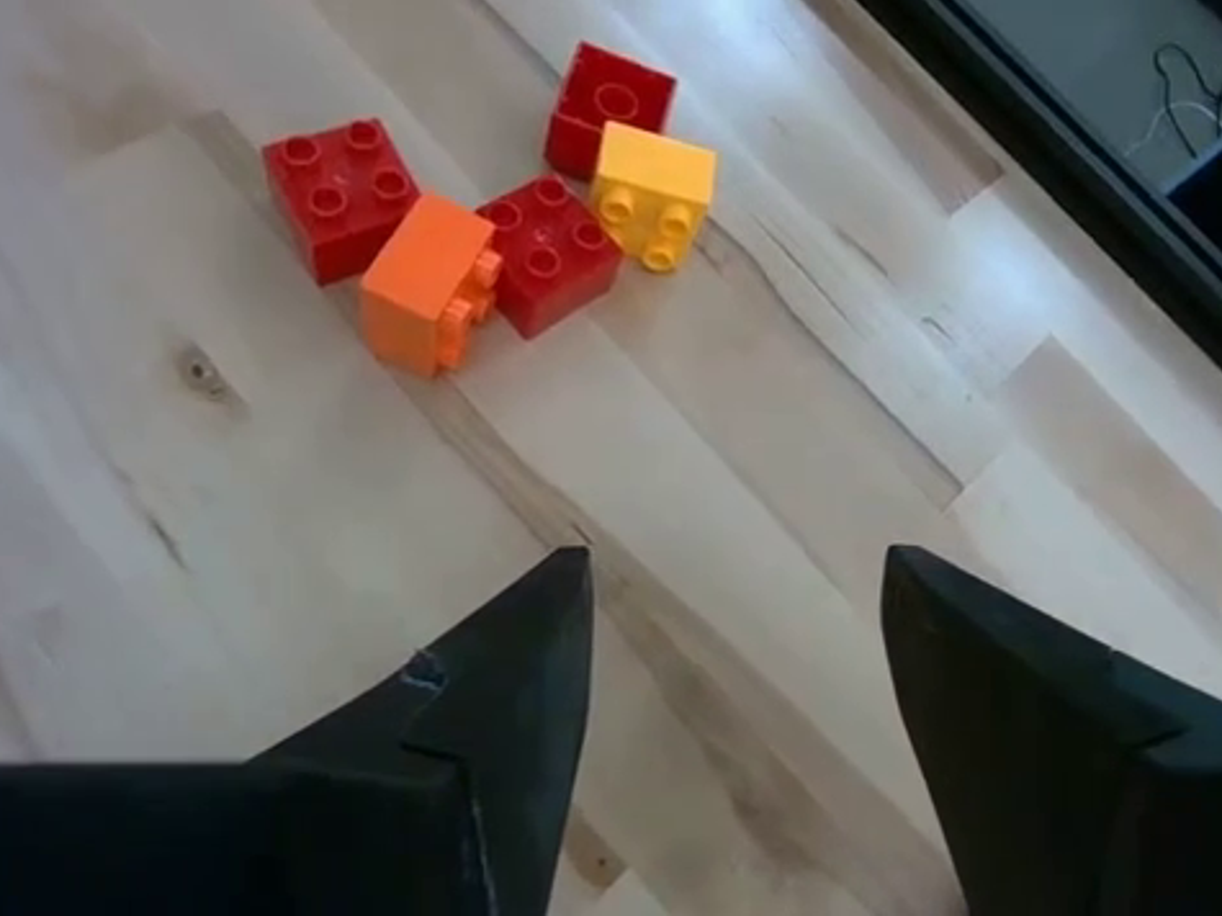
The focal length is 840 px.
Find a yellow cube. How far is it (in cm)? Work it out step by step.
Position in the image: (657, 171)
Edge pixels: (630, 253), (666, 137)
Apparent size = sqrt((666 - 630)^2 + (253 - 137)^2) = 121 px
Actual size: about 3.3 cm
Depth = focal length * actual size / apparent size = 840 * 3.3 / 121 = 22.9 cm
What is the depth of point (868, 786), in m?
0.212
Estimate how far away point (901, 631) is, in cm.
10.1
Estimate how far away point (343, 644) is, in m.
0.190
